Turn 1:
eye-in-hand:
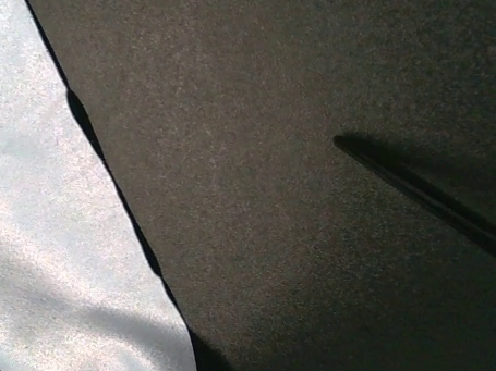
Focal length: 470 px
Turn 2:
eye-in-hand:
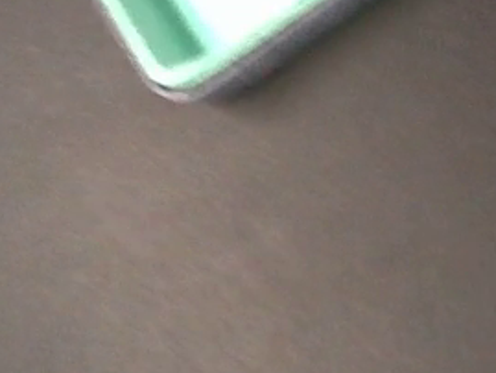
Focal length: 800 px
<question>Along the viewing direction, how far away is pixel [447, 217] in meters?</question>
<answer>0.179</answer>
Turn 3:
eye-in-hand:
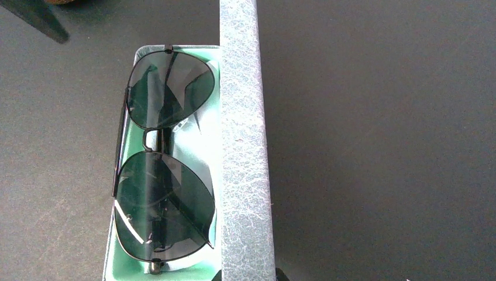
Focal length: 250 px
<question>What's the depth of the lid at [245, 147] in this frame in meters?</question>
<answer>0.090</answer>
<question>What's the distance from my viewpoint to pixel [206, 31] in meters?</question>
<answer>0.209</answer>
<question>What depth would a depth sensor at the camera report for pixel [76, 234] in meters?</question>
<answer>0.163</answer>
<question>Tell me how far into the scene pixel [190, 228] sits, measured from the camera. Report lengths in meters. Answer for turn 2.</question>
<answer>0.203</answer>
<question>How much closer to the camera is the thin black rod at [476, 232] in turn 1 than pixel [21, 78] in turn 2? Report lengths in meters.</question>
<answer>0.137</answer>
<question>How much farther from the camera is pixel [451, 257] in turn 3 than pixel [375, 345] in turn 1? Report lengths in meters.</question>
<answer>0.074</answer>
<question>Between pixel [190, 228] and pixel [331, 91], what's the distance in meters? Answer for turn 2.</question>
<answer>0.048</answer>
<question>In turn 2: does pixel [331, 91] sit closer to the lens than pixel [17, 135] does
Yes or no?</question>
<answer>Yes.</answer>
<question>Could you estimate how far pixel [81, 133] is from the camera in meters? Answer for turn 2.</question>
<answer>0.215</answer>
